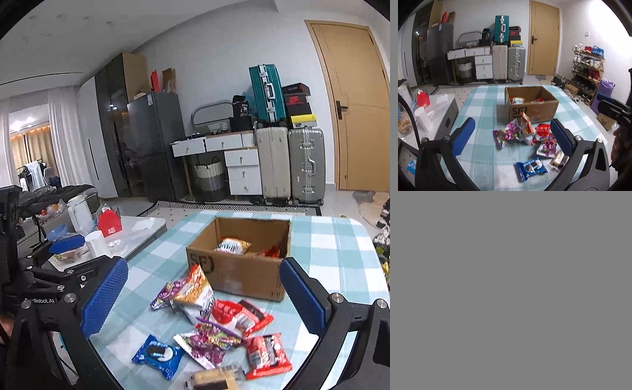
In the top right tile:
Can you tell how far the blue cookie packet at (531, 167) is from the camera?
23.9 centimeters
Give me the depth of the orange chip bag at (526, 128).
32.7 centimeters
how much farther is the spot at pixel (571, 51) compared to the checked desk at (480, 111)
168.0 centimeters
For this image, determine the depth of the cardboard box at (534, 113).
44.3 centimeters
